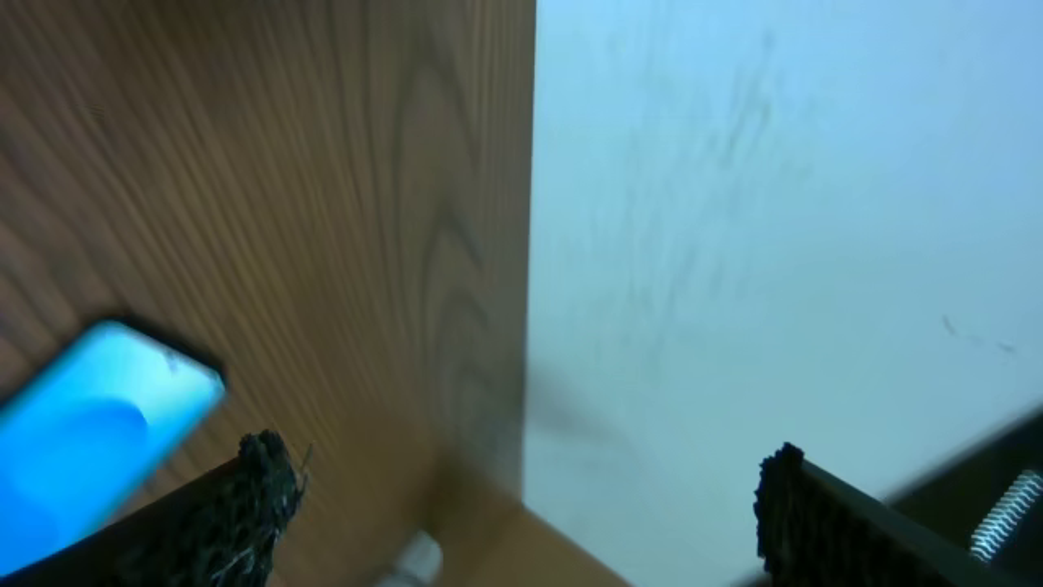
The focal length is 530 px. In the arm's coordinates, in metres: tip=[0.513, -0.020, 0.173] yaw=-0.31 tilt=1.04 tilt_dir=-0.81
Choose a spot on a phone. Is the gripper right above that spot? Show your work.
Phone: at (103, 414)
Spot straight below the gripper: (26, 142)
Error right in the picture ≈ -0.044 m (measured in the arm's xy plane; from this camera angle, the point appears right of the landing spot)
Error up in the picture ≈ -0.103 m
Picture right, in the arm's axes = (cos(yaw), sin(yaw)) = (cos(-0.31), sin(-0.31)) = (0.952, -0.305)
Picture up, in the arm's axes = (-sin(yaw), cos(yaw)) = (0.305, 0.952)
Move = error right × picture right + error up × picture up = -0.044 × (0.952, -0.305) + (-0.103) × (0.305, 0.952) = (-0.073, -0.085) m
New position = tip + move = (0.513, -0.020) + (-0.073, -0.085) = (0.440, -0.105) m
Distance to move = √((-0.073)² + (-0.085)²) = 0.112 m
Lined up (within 0.02 m)? 0.112 ≥ 0.02, so no
